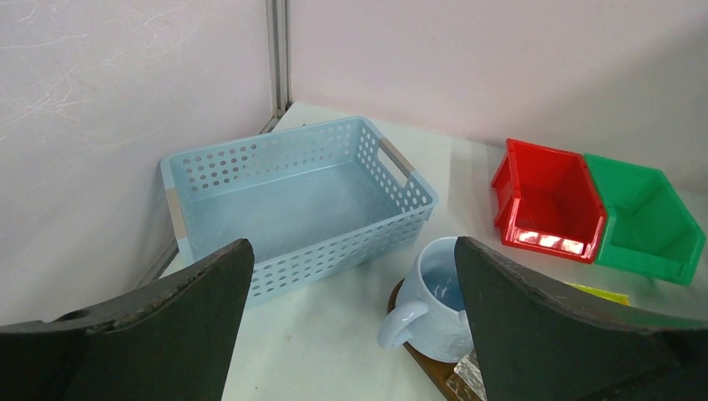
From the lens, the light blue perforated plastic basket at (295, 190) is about 55.1 centimeters away.
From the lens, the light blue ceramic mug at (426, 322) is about 32.8 centimeters away.
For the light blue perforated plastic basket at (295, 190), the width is 29.6 centimeters.
